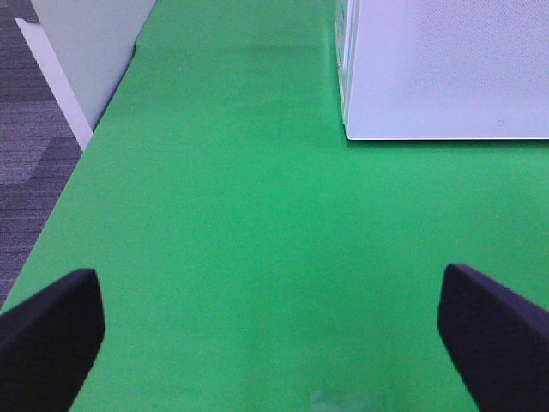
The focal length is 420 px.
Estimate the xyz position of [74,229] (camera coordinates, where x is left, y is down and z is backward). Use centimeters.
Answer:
(21.9, 4.7, -47.0)

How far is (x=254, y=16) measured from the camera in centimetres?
78.0

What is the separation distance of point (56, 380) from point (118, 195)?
0.43 metres

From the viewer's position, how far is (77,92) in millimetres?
572

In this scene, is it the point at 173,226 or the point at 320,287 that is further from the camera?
the point at 173,226

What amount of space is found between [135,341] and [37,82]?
2213mm

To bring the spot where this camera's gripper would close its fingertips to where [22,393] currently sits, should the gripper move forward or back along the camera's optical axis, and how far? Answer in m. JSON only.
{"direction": "back", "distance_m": 0.036}

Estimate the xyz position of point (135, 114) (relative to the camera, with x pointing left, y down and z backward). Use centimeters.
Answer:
(19.5, -10.4, -60.7)

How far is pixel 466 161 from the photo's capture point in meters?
0.50

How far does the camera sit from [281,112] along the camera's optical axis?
590 millimetres

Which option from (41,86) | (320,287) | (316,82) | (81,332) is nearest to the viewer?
(81,332)

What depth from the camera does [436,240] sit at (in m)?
0.43

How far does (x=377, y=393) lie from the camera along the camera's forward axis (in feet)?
1.11

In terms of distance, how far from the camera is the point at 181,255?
1.442ft

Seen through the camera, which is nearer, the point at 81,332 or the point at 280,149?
the point at 81,332

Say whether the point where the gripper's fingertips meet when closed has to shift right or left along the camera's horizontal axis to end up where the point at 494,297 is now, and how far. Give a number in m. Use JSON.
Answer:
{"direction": "right", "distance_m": 0.051}

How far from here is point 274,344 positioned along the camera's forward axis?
0.37 metres

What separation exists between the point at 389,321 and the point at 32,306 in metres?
0.34

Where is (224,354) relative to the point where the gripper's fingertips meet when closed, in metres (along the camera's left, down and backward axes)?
(0.042, 0.112, -0.246)

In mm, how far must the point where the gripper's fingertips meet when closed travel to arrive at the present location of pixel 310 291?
292

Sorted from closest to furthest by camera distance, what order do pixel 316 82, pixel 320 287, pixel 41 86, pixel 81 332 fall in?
pixel 81 332 < pixel 320 287 < pixel 316 82 < pixel 41 86

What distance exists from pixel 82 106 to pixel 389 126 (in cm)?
40.8

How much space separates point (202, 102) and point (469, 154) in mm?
364

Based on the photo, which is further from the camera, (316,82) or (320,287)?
(316,82)

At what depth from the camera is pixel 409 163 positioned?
507mm

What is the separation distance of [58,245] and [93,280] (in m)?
0.39

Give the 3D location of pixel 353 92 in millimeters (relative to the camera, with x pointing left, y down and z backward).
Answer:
(-91, -106, -474)
